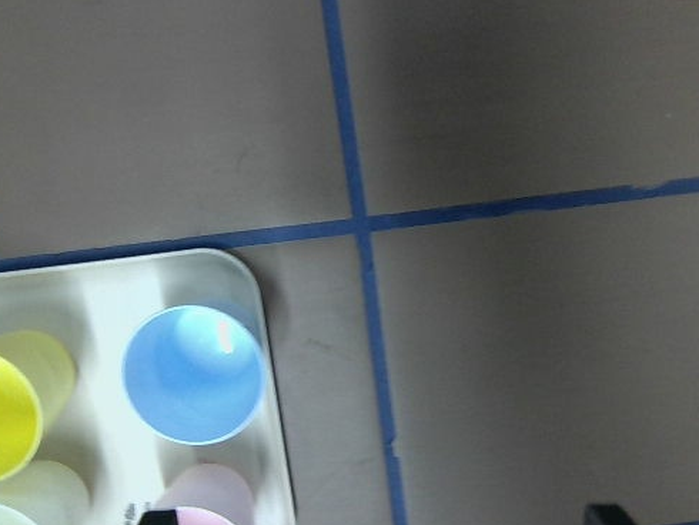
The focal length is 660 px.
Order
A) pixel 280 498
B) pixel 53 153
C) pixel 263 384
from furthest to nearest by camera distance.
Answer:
pixel 280 498
pixel 53 153
pixel 263 384

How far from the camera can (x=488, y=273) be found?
436 mm

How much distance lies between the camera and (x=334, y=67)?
41.6 centimetres

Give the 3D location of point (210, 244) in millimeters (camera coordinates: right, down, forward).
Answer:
(-89, -11, 423)

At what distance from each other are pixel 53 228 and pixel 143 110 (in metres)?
0.095

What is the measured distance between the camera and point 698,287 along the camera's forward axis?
17.51 inches

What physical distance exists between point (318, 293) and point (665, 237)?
229 millimetres

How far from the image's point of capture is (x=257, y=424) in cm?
43.5

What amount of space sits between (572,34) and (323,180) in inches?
7.06

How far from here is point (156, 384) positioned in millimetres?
371

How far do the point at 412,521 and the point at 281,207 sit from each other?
0.233 meters

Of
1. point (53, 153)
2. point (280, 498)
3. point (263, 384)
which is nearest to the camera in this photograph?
point (263, 384)

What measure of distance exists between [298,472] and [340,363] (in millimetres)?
82

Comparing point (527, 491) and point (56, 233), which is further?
point (527, 491)

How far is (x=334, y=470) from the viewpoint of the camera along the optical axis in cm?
44.7

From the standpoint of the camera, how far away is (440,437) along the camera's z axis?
448 millimetres

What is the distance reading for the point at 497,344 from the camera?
1.451 feet

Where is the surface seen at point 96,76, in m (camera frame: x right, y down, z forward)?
(-0.157, -0.115, 0.408)

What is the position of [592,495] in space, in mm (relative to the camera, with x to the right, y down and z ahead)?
(168, 161, 458)

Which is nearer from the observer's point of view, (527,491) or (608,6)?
(608,6)

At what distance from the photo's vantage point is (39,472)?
1.319 ft

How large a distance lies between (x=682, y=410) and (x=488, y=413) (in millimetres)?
133

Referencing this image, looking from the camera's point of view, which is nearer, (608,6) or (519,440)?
(608,6)
